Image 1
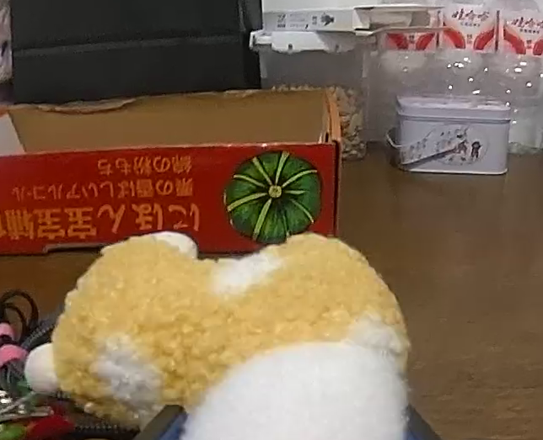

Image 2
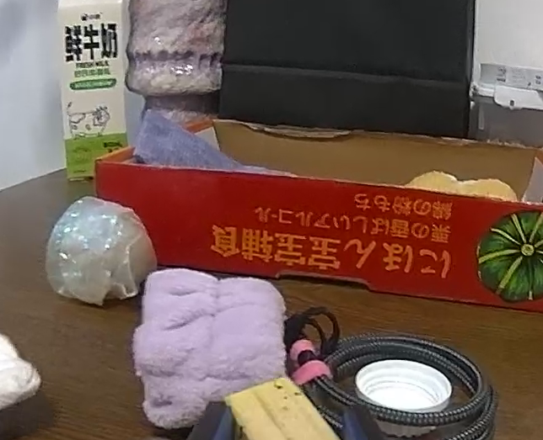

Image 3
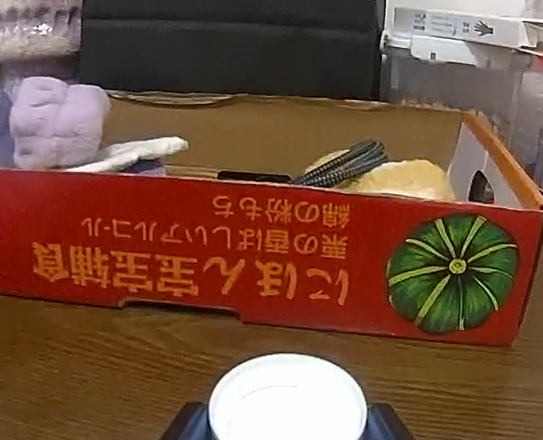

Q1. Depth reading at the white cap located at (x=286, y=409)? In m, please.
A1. About 0.143 meters from the camera.

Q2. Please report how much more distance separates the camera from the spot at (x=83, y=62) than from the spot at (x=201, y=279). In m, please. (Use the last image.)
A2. It's 0.236 meters deeper.

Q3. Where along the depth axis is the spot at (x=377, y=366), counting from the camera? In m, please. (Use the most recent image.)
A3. The camera is 0.262 meters from the spot at (x=377, y=366).

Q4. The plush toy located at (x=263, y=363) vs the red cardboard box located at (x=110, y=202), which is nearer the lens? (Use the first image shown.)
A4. The plush toy is nearer the lens.

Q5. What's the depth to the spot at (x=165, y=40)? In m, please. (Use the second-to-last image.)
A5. Estimated at 0.642 meters.

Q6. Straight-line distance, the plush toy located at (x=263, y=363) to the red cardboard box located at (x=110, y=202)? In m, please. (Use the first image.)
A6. It's about 0.271 meters.

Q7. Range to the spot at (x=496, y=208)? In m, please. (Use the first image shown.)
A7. Estimated at 0.459 meters.

